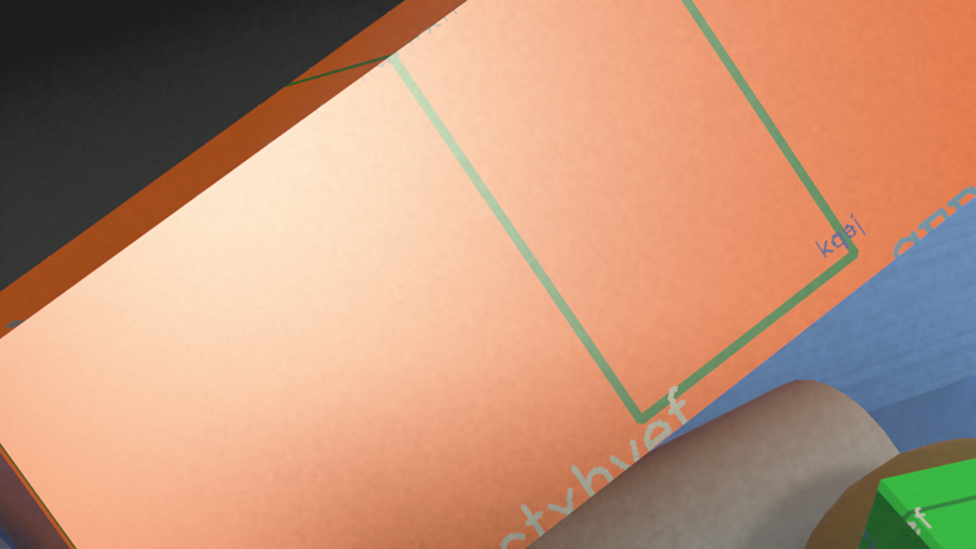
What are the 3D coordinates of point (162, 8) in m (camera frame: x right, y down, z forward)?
(-0.101, -0.083, 1.054)

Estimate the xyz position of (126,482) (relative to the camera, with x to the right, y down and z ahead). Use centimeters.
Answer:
(-5.9, 3.4, 55.2)

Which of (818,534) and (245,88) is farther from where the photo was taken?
(245,88)

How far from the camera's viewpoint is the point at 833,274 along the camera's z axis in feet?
1.934

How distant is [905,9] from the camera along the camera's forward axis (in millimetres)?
594

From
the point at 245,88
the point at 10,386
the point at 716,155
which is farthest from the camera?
the point at 245,88

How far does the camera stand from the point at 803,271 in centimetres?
58.8

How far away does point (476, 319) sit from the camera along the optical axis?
570 millimetres

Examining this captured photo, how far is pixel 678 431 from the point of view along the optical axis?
2.420 feet

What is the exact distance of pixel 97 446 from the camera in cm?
55.0

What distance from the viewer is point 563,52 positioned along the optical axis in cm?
57.5

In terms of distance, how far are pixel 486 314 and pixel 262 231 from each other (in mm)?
41

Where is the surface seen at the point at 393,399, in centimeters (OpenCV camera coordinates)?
(-1.6, 2.1, 56.5)

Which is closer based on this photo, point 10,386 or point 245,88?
point 10,386

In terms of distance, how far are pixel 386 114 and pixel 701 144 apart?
5.7 cm

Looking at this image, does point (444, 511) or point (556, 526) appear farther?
point (556, 526)

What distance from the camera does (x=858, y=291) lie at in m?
0.751

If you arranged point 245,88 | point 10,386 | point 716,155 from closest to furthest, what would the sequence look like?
1. point 10,386
2. point 716,155
3. point 245,88

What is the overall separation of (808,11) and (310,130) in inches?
3.63

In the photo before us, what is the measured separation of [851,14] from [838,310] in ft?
0.550

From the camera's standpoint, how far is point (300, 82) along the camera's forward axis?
0.624 m

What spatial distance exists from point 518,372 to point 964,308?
22.2 centimetres

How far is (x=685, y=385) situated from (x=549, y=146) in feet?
0.156
